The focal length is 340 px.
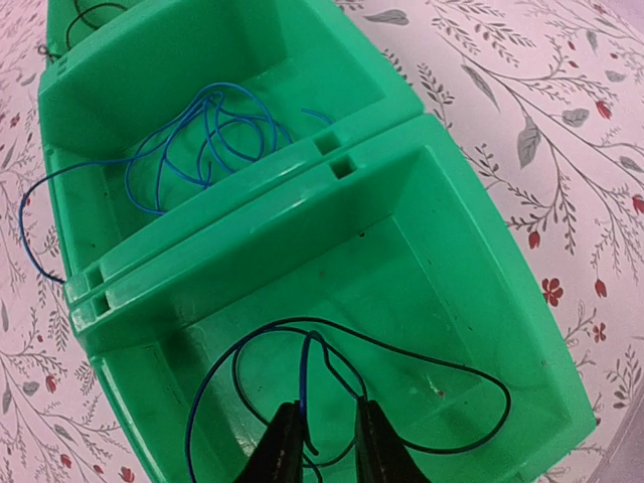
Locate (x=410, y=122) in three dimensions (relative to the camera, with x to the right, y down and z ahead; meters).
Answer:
(0.027, -0.036, 0.099)

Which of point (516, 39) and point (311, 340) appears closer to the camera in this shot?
point (311, 340)

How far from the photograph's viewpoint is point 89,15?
18.2cm

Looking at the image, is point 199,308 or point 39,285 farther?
point 39,285

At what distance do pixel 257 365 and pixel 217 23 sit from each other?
179 mm

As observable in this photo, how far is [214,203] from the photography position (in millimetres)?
99

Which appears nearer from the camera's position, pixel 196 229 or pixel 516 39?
pixel 196 229

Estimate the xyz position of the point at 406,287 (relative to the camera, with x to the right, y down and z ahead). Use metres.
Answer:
(0.041, 0.024, 0.164)

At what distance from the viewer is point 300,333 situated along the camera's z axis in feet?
0.538

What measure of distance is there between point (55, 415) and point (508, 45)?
1.351ft

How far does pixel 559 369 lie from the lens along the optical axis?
0.264 feet

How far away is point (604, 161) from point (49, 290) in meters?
0.387

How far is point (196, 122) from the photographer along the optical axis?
193 millimetres

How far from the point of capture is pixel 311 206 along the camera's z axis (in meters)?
0.099

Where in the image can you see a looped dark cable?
(393,348)

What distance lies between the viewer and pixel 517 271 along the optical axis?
0.290 feet

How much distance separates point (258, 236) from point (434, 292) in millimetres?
101

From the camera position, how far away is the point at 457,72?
193 millimetres
